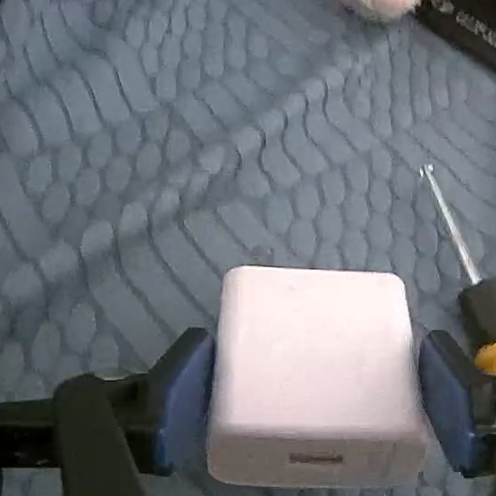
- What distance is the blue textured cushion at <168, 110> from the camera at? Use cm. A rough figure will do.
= 23
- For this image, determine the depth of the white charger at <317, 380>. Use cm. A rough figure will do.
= 13
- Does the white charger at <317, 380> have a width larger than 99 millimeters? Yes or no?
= no
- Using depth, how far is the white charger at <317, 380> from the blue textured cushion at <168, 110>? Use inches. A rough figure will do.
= 5
